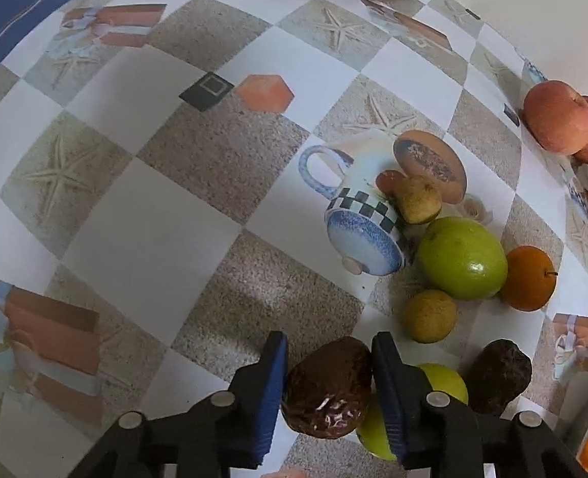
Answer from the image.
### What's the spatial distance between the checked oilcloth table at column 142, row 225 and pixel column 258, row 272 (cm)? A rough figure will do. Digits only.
6

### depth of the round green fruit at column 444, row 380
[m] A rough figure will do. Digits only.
0.11

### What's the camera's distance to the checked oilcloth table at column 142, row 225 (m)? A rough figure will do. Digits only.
0.13

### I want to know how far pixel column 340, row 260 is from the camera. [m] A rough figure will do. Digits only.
0.14

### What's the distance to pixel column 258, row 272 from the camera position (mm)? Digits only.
134

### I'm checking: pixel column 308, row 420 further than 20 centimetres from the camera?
nope

